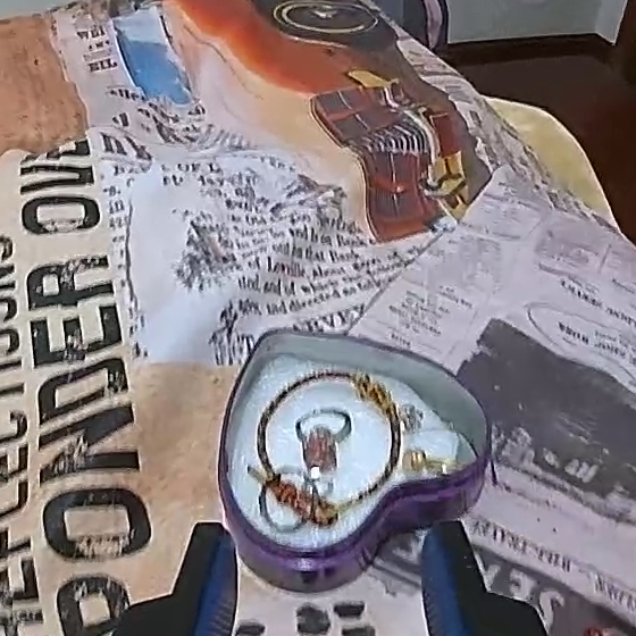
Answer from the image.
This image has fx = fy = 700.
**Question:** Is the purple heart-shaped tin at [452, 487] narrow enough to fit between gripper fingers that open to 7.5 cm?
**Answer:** No.

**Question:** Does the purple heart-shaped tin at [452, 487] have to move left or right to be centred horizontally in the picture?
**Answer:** Left.

